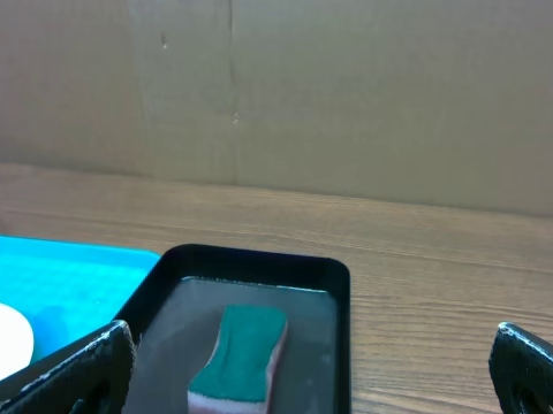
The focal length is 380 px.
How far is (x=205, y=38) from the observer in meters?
0.55

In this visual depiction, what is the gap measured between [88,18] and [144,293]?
0.44 meters

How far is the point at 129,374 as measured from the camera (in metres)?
0.10

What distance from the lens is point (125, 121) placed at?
632mm

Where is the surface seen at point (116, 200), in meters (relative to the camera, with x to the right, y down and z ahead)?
(-0.238, -0.010, 0.584)

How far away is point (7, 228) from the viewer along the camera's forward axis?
1.649 ft

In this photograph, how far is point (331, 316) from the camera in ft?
1.18

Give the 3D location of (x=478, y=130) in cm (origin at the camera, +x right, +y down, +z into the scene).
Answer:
(30.1, -11.4, 52.8)

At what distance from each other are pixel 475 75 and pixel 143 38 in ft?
1.57

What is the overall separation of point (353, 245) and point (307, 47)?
28.5cm

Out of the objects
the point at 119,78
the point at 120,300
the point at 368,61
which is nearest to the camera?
the point at 120,300

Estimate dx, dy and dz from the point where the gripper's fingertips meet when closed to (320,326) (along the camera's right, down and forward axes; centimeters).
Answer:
(3.4, 7.7, 25.3)

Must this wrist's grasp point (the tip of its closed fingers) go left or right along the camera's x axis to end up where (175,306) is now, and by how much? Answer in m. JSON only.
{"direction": "left", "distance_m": 0.105}

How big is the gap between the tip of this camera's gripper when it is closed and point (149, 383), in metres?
0.24

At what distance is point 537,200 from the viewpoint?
560 millimetres

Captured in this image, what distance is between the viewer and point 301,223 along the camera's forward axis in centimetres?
53.3

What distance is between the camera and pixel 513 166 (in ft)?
1.78

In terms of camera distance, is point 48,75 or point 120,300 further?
point 48,75

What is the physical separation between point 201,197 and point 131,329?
30.6 centimetres

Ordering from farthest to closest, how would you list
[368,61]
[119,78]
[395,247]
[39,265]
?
[119,78]
[368,61]
[395,247]
[39,265]

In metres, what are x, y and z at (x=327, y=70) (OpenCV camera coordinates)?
(0.075, -0.197, 0.532)

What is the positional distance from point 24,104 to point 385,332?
2.211 ft

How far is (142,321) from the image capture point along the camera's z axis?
0.34 m

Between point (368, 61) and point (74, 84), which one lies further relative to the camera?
point (74, 84)

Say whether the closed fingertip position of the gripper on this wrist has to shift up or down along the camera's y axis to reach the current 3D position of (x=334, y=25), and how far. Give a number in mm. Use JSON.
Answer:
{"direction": "up", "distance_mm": 283}

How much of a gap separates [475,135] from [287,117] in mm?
284
